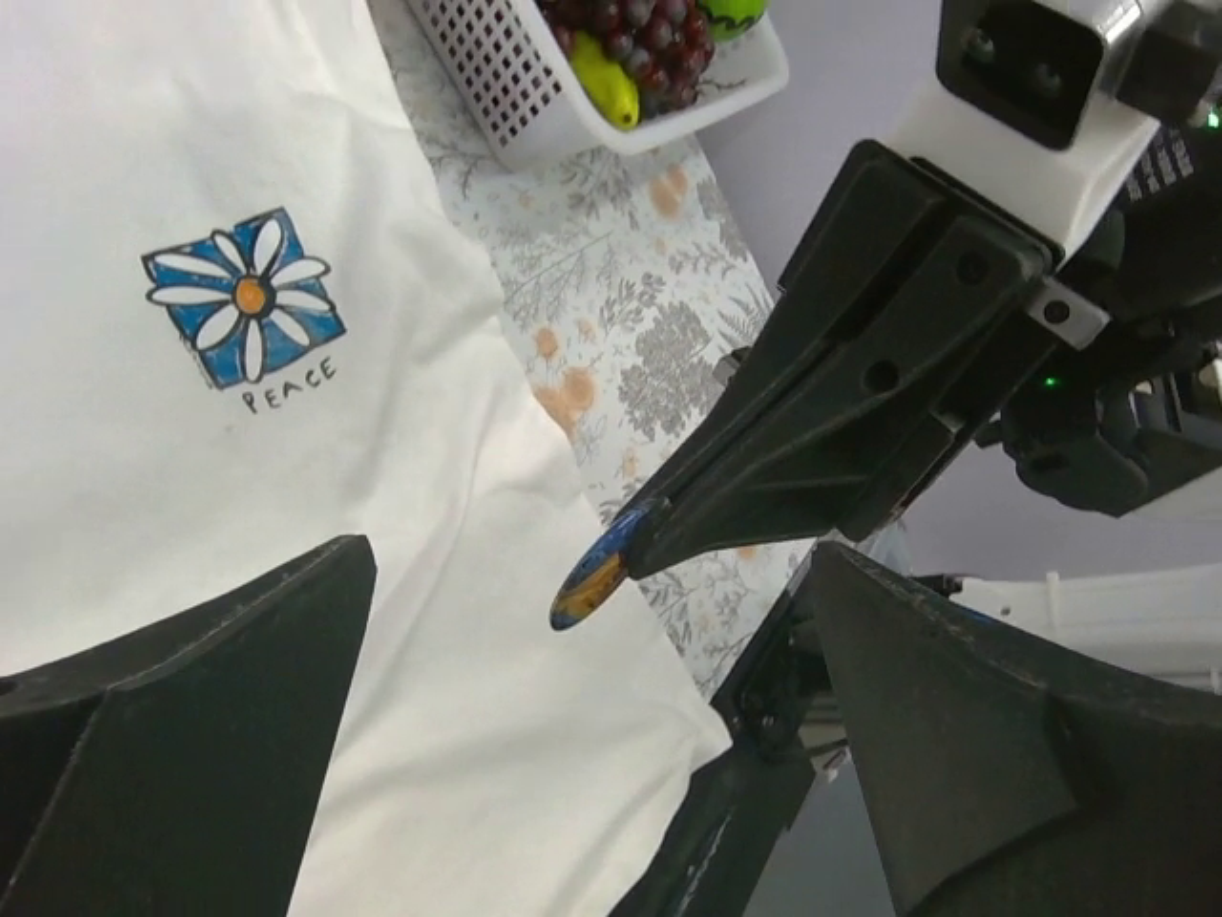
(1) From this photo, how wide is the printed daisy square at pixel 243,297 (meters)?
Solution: ~0.076 m.
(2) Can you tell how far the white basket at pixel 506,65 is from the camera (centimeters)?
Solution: ~45.2 cm.
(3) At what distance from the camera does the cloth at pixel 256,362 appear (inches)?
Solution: ~14.0 in.
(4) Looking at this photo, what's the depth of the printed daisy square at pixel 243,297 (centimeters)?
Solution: ~35.8 cm.
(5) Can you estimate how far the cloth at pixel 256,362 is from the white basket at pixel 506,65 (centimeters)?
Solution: ~24.2 cm.
